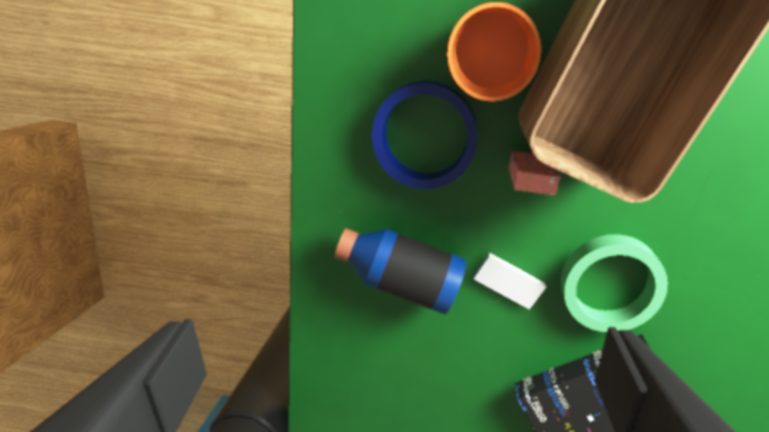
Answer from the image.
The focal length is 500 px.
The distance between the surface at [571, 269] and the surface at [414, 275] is 153mm.
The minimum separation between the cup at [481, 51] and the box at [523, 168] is 55mm.
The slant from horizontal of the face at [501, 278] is 0 degrees.
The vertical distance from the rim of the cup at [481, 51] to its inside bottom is 54mm.
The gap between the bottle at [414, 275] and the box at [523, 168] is 95mm.
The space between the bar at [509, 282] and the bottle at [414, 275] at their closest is 18mm.
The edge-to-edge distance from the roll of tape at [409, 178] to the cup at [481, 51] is 11mm.
